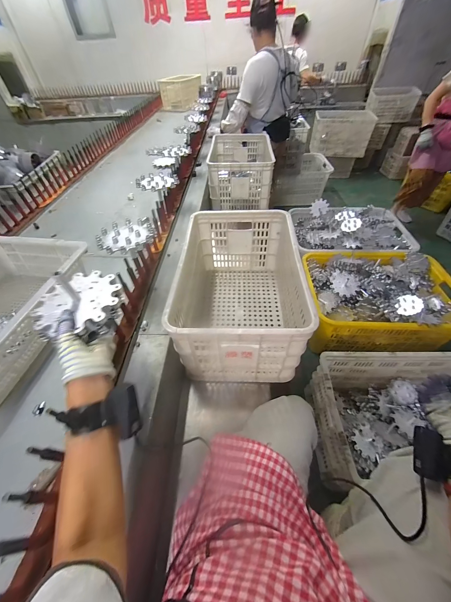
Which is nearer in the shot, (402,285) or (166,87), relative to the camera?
(402,285)

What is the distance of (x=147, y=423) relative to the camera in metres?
0.481

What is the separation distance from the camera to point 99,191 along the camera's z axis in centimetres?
116.7

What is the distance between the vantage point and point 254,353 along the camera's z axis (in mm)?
594

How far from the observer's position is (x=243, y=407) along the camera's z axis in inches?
26.02

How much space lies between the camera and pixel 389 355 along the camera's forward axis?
3.337 ft

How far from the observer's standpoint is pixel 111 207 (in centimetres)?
107.3

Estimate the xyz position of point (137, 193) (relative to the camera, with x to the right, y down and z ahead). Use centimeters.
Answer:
(-44.0, -53.4, 112.9)

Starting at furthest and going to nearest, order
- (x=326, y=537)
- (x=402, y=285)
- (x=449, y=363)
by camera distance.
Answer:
(x=402, y=285)
(x=449, y=363)
(x=326, y=537)

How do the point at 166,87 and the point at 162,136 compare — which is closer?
the point at 162,136

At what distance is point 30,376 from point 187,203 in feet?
2.838

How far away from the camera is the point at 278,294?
0.914m

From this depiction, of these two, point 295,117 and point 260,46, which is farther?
point 295,117

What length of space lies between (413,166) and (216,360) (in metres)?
2.034

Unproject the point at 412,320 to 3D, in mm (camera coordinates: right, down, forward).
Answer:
(896, 92, 1107)

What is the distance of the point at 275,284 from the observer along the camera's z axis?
95.2cm

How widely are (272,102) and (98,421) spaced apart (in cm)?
187.2

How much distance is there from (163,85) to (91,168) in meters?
1.433

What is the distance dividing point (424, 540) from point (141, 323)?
66.9 cm

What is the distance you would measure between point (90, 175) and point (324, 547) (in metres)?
1.719

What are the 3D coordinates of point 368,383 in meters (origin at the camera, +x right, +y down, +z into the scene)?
(0.684, 0.393, 1.114)

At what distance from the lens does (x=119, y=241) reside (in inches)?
23.28

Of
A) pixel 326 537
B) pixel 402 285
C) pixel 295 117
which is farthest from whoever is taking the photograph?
pixel 295 117
